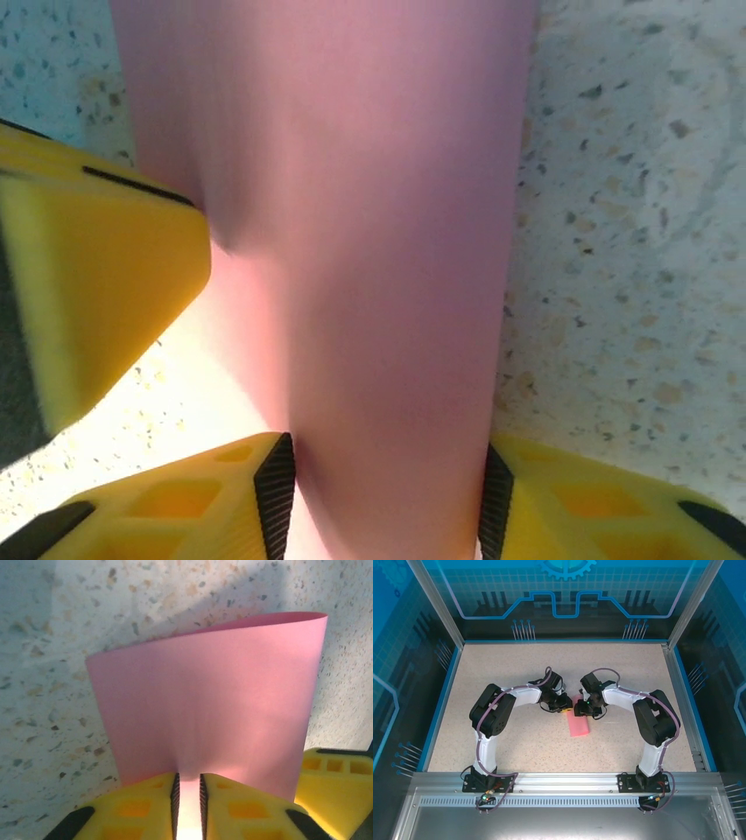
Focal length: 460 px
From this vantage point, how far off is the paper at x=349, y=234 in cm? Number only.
8.1
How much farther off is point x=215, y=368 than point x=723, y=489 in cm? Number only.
3.4
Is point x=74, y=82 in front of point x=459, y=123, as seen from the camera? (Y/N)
N
